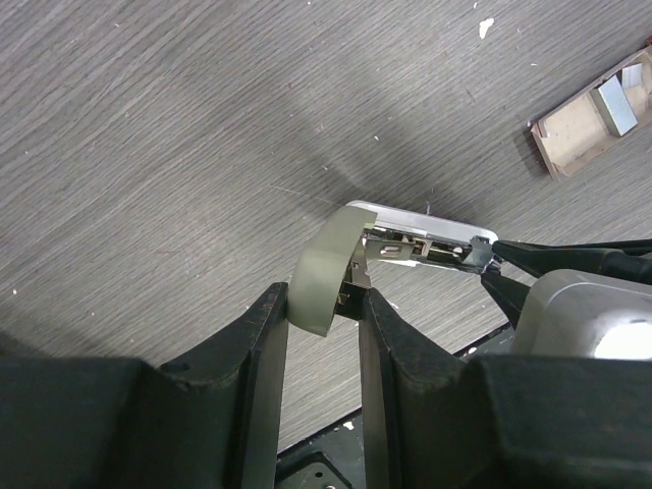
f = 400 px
Checking: how far is the spot at (x=362, y=67) from my camera right now? [cm] Tell me briefly.

21.8 cm.

Compute the depth of the spot at (x=556, y=147) in camera coordinates. [cm] Answer in a sentence.

It's roughly 24.8 cm from the lens.

Okay, the spot at (x=293, y=434) versus the spot at (x=46, y=425): which one's closer to the camera? Answer in a sentence.

The nearer one is the spot at (x=46, y=425).

Looking at this photo, what's the depth of the spot at (x=519, y=54)? [cm] Tell me briefly.

22.5 cm or so.

Which object lies further away from the lens, the spot at (x=556, y=239) or the spot at (x=594, y=405)? Answer in a sentence.

That would be the spot at (x=556, y=239).

Please determine how far apart the spot at (x=556, y=147) and the spot at (x=594, y=405) are. [cm] Answer in a sentence.

I'd say 26.0 cm.

